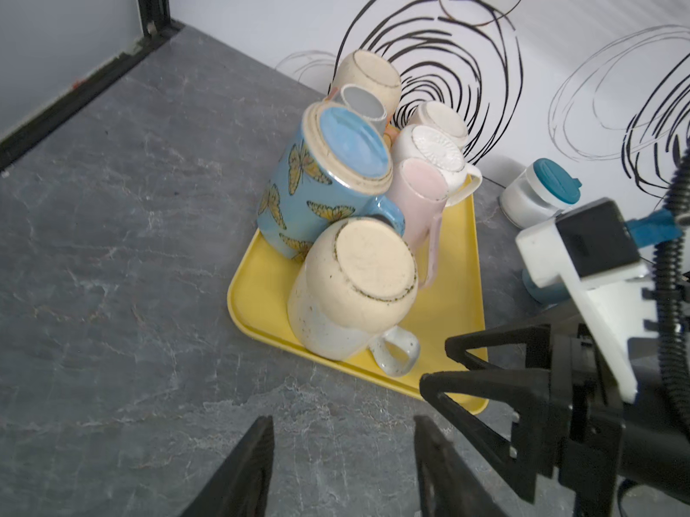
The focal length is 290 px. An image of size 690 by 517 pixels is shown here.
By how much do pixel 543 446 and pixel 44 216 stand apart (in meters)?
0.37

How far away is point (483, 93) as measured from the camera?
0.48 metres

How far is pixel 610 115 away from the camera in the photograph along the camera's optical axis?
0.48m

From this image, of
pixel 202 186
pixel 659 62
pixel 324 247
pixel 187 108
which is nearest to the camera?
pixel 324 247

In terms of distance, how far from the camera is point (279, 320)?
25.7cm

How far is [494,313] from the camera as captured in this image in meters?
0.37

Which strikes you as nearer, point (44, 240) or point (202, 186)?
point (44, 240)

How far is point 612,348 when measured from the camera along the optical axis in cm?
14.2

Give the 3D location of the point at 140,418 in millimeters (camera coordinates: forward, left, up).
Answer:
(192, 137, -100)

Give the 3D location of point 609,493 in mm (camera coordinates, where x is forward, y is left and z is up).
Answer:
(132, -122, -102)

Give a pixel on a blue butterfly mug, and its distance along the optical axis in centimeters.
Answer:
(305, 179), 21.5 centimeters

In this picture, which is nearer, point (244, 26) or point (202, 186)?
point (202, 186)

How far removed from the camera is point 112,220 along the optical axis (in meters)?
0.25

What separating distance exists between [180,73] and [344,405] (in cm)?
41.7

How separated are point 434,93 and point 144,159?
44.0cm

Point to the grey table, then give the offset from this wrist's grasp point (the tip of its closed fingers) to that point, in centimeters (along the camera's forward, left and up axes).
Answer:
(67, 268), offset (12.5, 21.0, 4.5)

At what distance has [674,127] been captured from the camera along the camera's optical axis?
0.48 meters

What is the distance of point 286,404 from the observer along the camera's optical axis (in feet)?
0.75

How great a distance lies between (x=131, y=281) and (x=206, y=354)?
0.272ft
